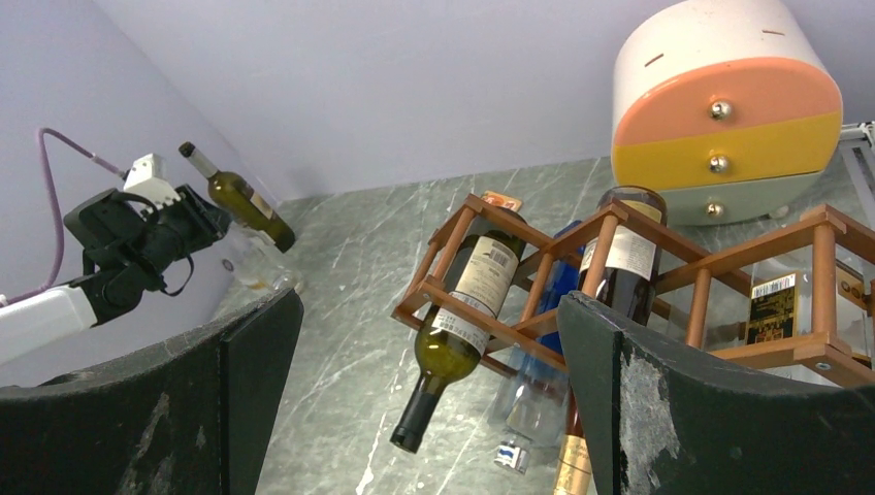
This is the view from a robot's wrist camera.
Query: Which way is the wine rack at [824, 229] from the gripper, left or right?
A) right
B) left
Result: A)
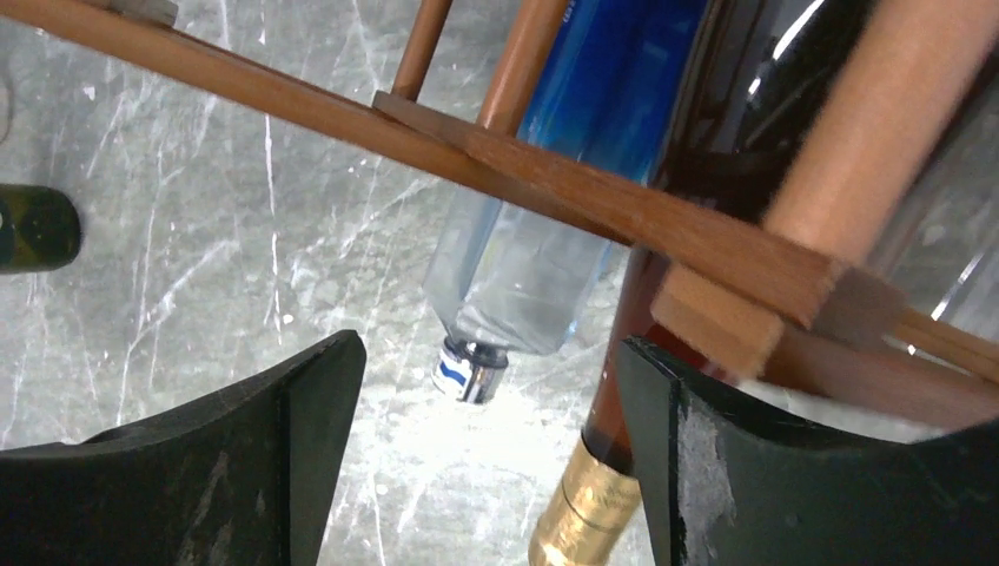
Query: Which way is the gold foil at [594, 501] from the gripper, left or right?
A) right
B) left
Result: A)
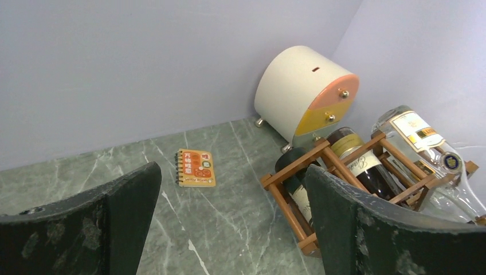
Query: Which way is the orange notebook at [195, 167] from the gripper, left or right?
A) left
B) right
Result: A)
